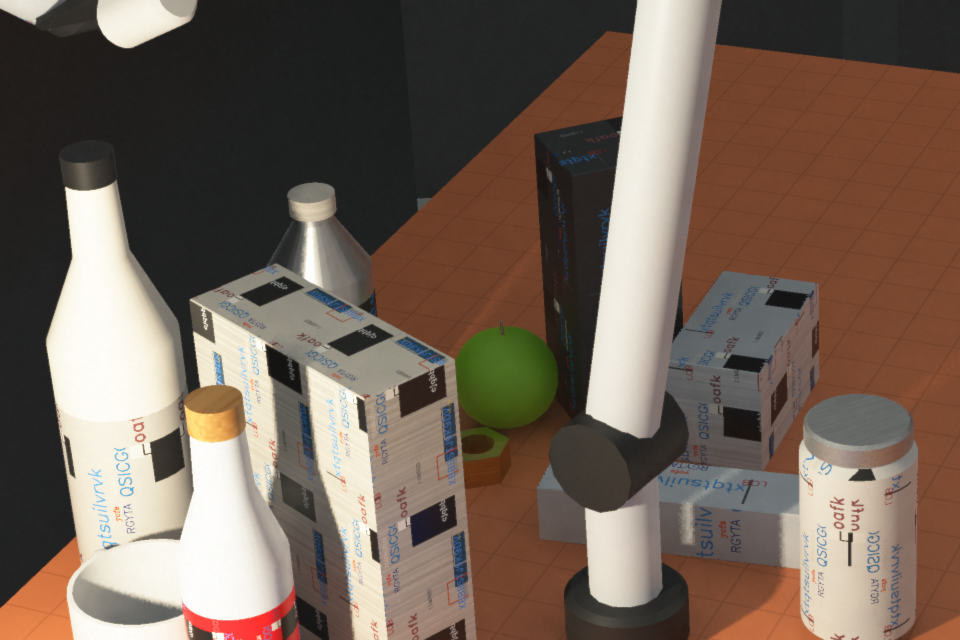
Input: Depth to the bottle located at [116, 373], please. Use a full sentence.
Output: The camera sees the bottle located at [116, 373] at a depth of 1.55 metres.
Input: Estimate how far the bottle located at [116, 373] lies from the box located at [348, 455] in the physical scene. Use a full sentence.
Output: The direct distance between the box located at [348, 455] and the bottle located at [116, 373] works out to 0.17 metres.
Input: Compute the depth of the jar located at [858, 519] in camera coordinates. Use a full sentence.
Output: From the viewpoint of this photo, the jar located at [858, 519] is 1.53 metres away.
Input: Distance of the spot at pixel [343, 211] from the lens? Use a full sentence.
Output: The distance from the camera to the spot at pixel [343, 211] is 2.46 metres.
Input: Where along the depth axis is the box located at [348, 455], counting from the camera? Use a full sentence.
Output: The distance from the camera to the box located at [348, 455] is 1.45 metres.
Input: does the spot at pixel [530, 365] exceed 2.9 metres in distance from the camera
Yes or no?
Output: No
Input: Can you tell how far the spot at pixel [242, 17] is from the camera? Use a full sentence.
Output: The spot at pixel [242, 17] appears at a camera distance of 2.25 metres.
